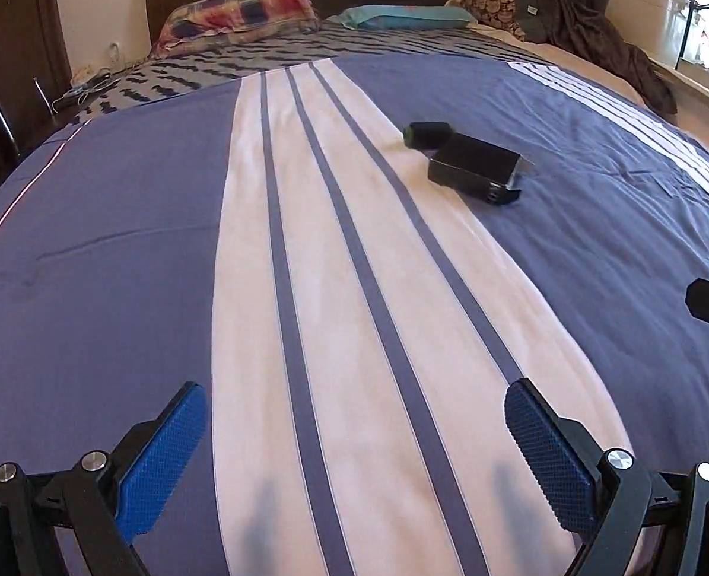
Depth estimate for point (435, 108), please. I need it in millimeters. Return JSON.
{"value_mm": 446}

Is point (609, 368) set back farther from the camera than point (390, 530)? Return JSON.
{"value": true}

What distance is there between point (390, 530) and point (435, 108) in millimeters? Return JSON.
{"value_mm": 478}

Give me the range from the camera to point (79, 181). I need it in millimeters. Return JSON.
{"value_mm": 384}

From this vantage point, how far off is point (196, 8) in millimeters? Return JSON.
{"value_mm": 1035}

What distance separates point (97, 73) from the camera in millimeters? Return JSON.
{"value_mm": 1277}

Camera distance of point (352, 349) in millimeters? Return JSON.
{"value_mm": 195}

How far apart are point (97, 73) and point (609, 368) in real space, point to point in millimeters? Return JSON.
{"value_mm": 2162}

